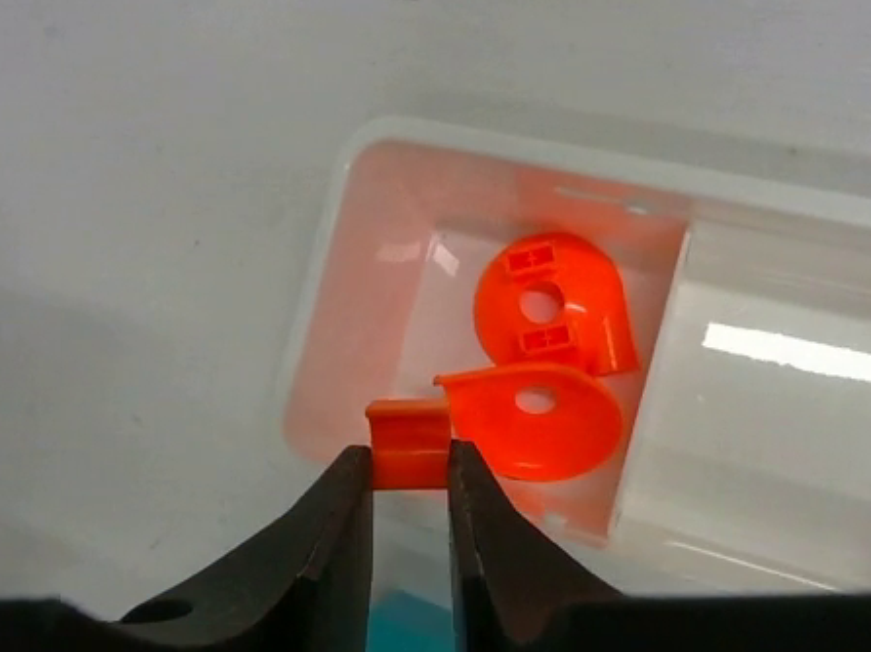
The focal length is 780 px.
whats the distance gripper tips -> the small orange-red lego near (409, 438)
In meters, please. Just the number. 0.004
